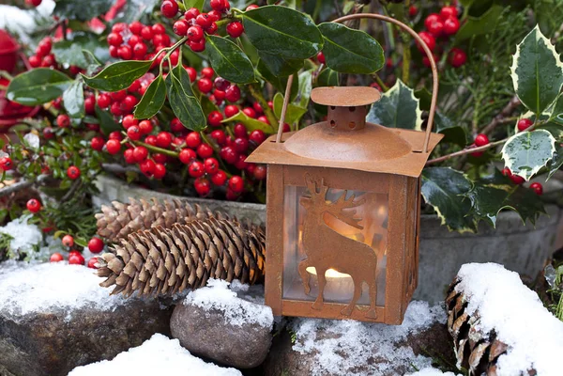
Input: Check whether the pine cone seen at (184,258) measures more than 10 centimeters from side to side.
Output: no
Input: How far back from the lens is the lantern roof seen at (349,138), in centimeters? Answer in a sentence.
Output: Along the camera's viewing axis, the lantern roof seen at (349,138) is 64.0 centimeters out.
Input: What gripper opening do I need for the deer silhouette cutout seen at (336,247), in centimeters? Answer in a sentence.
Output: A gripper closing on the deer silhouette cutout seen at (336,247) needs an opening of about 5.0 centimeters.
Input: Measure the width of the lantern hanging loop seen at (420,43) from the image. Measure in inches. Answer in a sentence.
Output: The true width of the lantern hanging loop seen at (420,43) is 4.1 inches.
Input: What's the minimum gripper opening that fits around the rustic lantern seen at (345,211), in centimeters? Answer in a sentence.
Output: The real width of the rustic lantern seen at (345,211) is roughly 10.4 centimeters.
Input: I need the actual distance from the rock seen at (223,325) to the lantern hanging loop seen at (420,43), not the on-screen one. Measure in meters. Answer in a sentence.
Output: Measured in 3D, the distance from the rock seen at (223,325) to the lantern hanging loop seen at (420,43) is 0.239 meters.
